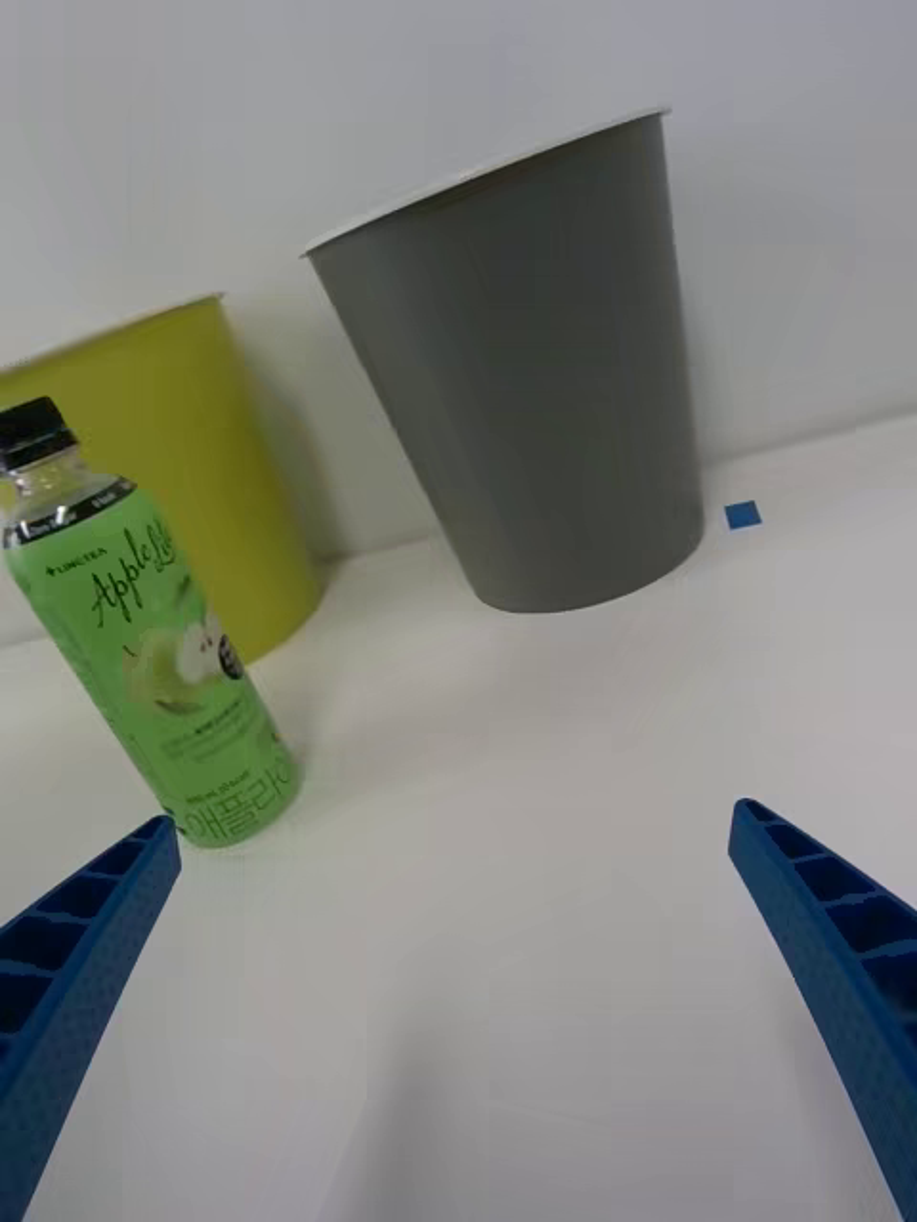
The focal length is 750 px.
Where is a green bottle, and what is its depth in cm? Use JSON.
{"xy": [104, 569], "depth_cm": 28.8}
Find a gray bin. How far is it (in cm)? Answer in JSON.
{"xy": [533, 358], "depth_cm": 36.6}
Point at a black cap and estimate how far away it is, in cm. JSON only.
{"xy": [33, 430], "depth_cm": 27.8}
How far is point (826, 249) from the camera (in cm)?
48.5
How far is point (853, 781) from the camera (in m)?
0.263
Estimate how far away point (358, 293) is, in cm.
37.8
